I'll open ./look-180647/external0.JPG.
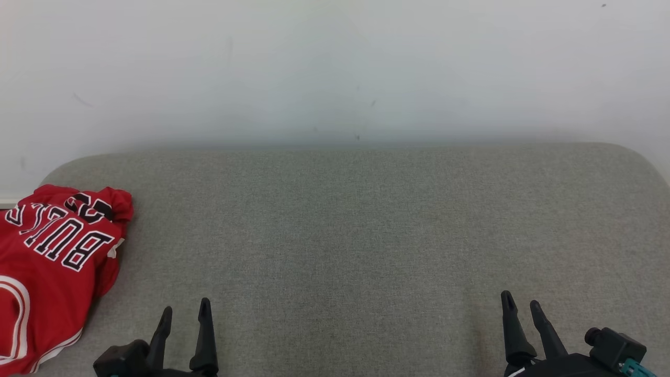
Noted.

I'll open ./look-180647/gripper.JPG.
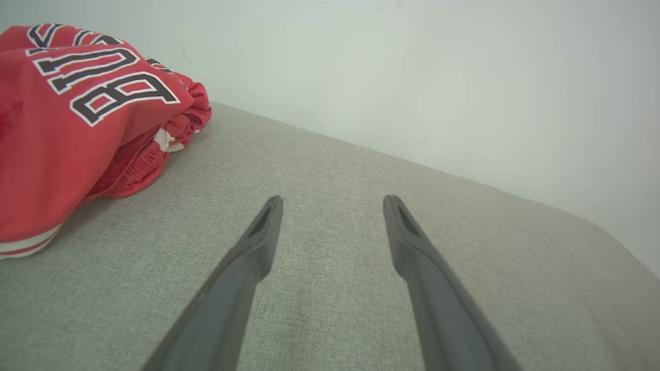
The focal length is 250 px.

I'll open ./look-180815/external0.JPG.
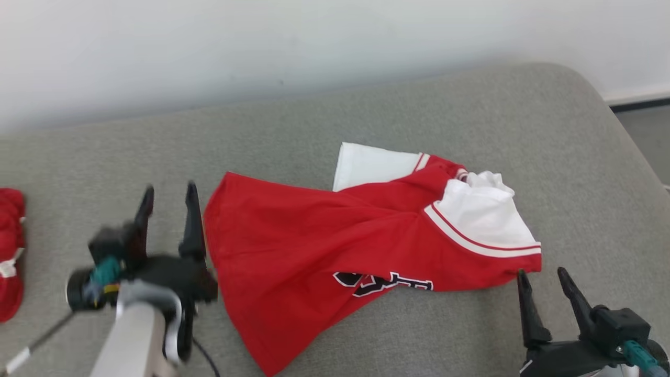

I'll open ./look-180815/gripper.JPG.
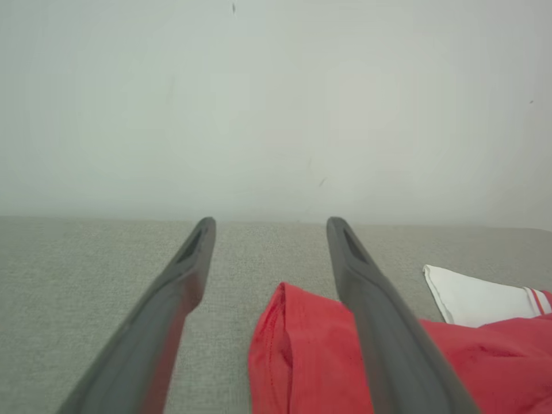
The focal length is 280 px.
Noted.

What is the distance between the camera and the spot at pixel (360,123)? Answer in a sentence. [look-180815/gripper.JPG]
The spot at pixel (360,123) has a depth from the camera of 0.498 m.

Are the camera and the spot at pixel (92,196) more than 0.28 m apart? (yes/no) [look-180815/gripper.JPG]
yes

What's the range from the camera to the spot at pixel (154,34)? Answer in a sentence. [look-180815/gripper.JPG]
The image puts the spot at pixel (154,34) at a depth of 0.385 m.

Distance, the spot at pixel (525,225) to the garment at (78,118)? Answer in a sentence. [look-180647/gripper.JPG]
The vector from the spot at pixel (525,225) to the garment at (78,118) has a length of 0.551 m.

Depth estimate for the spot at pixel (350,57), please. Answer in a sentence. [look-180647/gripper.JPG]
Seen from the camera, the spot at pixel (350,57) lies at a depth of 0.535 m.

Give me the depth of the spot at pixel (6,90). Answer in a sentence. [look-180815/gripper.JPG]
The spot at pixel (6,90) appears at a camera distance of 0.378 m.

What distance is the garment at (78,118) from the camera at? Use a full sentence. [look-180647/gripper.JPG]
The camera's distance to the garment at (78,118) comes out to 0.168 m.

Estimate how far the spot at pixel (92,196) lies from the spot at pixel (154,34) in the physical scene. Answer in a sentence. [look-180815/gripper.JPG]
The estimated distance from the spot at pixel (92,196) to the spot at pixel (154,34) is 0.285 m.

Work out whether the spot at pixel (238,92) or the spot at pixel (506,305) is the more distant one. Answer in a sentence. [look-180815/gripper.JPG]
Of the spot at pixel (238,92) and the spot at pixel (506,305), the one sitting further away is the spot at pixel (238,92).

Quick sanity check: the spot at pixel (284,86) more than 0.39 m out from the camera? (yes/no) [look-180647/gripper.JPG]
yes

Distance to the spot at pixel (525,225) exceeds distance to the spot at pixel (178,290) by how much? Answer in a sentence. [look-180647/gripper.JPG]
The spot at pixel (525,225) is more remote from the camera than the spot at pixel (178,290) by 0.215 m.

